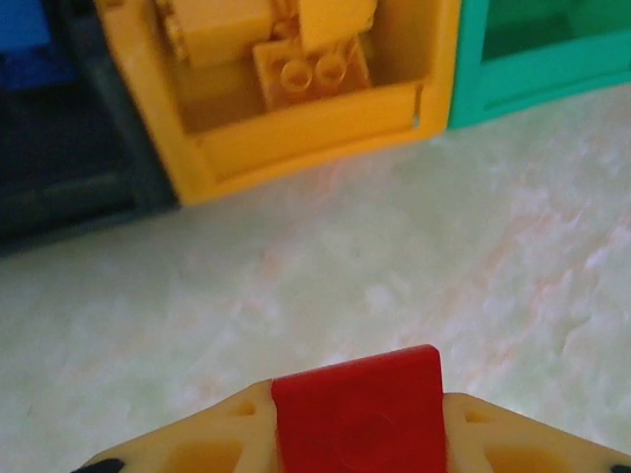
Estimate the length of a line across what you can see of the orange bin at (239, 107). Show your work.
Real span ≈ 12.4 cm
Edge pixels: (126, 82), (452, 82)
Span in the image = 452 − 126 = 326 px
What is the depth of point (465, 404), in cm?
8.3
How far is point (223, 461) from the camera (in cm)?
7.1
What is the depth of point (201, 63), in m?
0.212
